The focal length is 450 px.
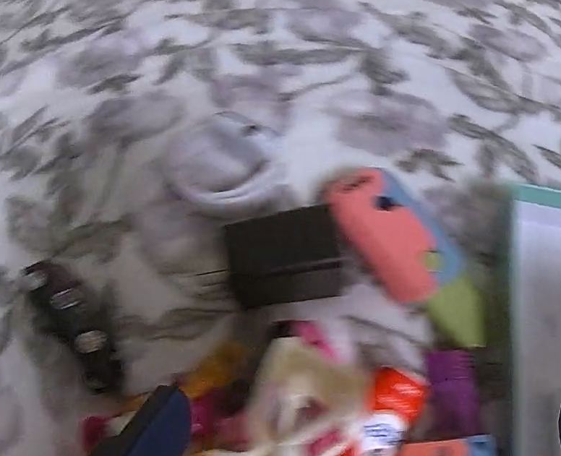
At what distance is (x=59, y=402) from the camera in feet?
0.59

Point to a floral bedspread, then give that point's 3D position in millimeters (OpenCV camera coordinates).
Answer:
(75, 39), at (-172, -151, 310)

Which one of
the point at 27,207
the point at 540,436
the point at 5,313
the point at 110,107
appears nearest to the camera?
the point at 540,436

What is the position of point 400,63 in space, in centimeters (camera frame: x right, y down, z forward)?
(7.7, -11.3, 27.9)

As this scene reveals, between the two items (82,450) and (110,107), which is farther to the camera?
(110,107)

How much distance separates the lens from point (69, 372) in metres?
0.19

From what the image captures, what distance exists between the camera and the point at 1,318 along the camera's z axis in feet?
0.66

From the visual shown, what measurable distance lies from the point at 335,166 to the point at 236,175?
0.05 metres

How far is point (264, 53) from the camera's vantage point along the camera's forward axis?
28.4cm

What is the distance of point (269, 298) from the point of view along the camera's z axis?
0.20 metres

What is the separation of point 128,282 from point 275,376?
113 mm

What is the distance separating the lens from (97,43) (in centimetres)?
29.8

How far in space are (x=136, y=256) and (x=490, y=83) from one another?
0.823 feet

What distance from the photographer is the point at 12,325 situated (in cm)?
19.9

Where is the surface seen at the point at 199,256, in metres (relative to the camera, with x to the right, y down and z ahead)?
(-0.040, 0.014, 0.216)

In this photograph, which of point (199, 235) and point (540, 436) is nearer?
point (540, 436)

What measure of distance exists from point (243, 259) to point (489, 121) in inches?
7.28

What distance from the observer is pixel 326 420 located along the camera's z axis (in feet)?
0.38
